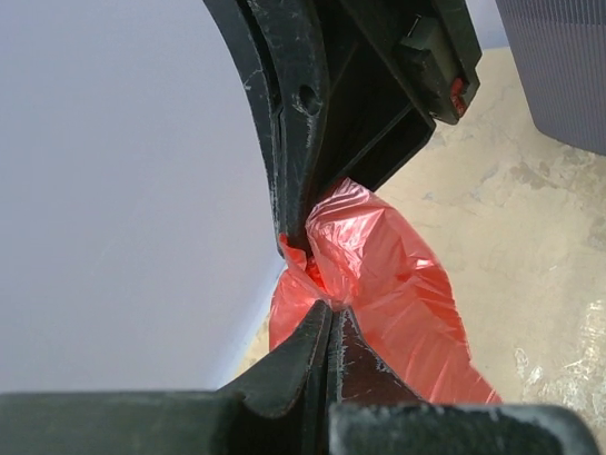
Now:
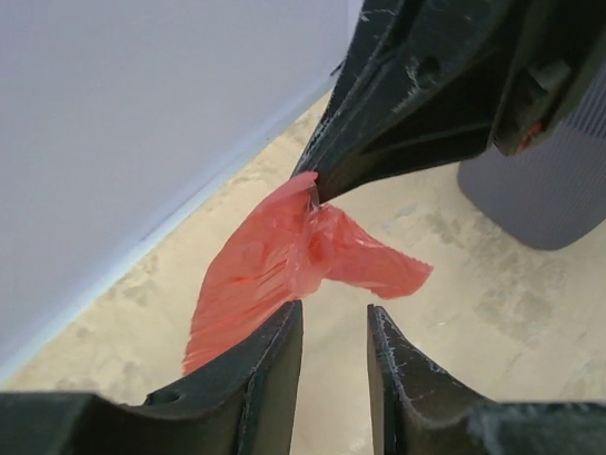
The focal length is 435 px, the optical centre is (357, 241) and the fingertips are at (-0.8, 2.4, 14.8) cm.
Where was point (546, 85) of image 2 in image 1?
[425, 45]
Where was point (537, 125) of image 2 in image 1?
[457, 81]
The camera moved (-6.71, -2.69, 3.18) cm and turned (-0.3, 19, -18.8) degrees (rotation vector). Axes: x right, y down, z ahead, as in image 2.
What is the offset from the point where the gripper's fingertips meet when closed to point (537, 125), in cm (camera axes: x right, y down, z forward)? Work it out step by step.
Same point in image 1: (457, 81)
Lens distortion: small
Without the rotation = (457, 81) rotated by (0.3, -19, 18.8) degrees = (358, 101)
Disparity in x = 358 - 537 = -179 px
Pixels from centre = 358 - 357 = 1 px
Depth = (focal length · move right - pixels from centre · move ahead) / disparity = (435 · (-6.71) - 1 · 3.18) / (-179) = (-2918.85 - 3.18) / (-179) = -2922.03 / (-179) = 16.3 cm
Right of the camera = (x - centre x) · depth / focal length = (537 - 357) · 16.3 / 435 = 6.7 cm
Down from the camera = (y - centre y) · depth / focal length = (125 - 241) · 16.3 / 435 = -4.3 cm
From the fingertips = (right, down, depth) - fingertips = (6.7, -4.3, 16.3) - (-0.8, 2.4, 14.8) = (7.5, -6.7, 1.5) cm
Between the fingers? no
